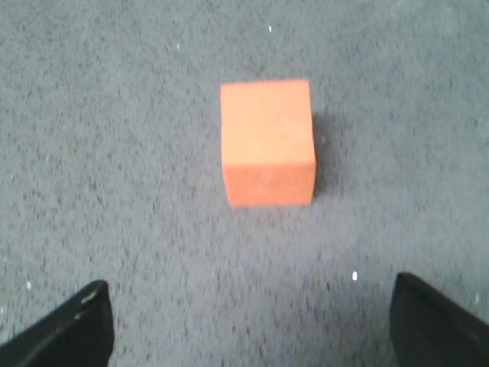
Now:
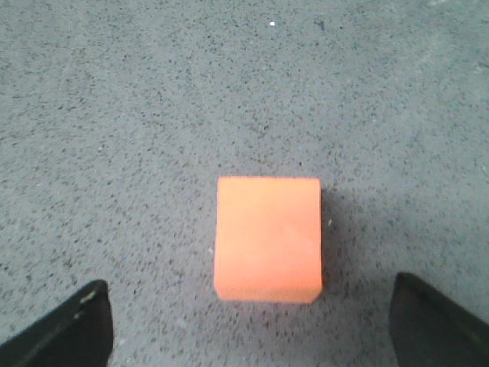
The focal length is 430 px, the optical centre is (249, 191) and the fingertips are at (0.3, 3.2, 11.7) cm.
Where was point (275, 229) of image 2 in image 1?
[272, 121]
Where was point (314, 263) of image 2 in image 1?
[308, 143]
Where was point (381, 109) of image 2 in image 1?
[363, 46]
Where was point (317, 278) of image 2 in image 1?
[311, 156]
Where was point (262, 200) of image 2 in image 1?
[260, 100]
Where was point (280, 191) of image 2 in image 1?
[274, 92]
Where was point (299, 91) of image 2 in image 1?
[289, 37]
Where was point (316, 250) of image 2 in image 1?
[308, 133]
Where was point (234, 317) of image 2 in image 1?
[243, 220]
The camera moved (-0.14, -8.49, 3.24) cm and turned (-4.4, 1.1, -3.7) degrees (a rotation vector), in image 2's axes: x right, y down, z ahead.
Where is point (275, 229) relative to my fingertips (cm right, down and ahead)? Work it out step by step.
In image 1: (272, 121)
Lens distortion: small
Without the rotation = (272, 121) rotated by (4.4, -1.1, 3.7) degrees = (270, 88)
Parallax in y = 88 - 229 = -141 px
Pixels from centre = 88 - 191 = -103 px
Depth = (focal length * move down - pixels from centre * move ahead) / parallax = (430 * (-8.49) - (-103) * 3.24) / (-141) = (-3650.7 - (-333.72)) / (-141) = -3316.98 / (-141) = 23.5 cm
Right of the camera = (x - centre x) * depth / focal length = (275 - 249) * 23.5 / 430 = 1.4 cm
Down from the camera = (y - centre y) * depth / focal length = (229 - 191) * 23.5 / 430 = 2.1 cm
From the fingertips = (right, down, depth) - fingertips = (1.4, 2.1, 23.5) - (0.3, 3.2, 11.7) = (1.1, -1.1, 11.8) cm
Between the fingers? no
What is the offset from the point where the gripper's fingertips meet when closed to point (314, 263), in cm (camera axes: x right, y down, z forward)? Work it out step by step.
In image 1: (308, 143)
Lens distortion: small
Without the rotation = (308, 143) rotated by (4.4, -1.1, 3.7) degrees = (304, 113)
Parallax in y = 113 - 263 = -150 px
Pixels from centre = 113 - 191 = -78 px
Depth = (focal length * move down - pixels from centre * move ahead) / parallax = (430 * (-8.49) - (-78) * 3.24) / (-150) = (-3650.7 - (-252.72)) / (-150) = -3397.98 / (-150) = 22.7 cm
Right of the camera = (x - centre x) * depth / focal length = (314 - 249) * 22.7 / 430 = 3.4 cm
Down from the camera = (y - centre y) * depth / focal length = (263 - 191) * 22.7 / 430 = 3.8 cm
From the fingertips = (right, down, depth) - fingertips = (3.4, 3.8, 22.7) - (0.3, 3.2, 11.7) = (3.1, 0.6, 11.0) cm
Between the fingers? no
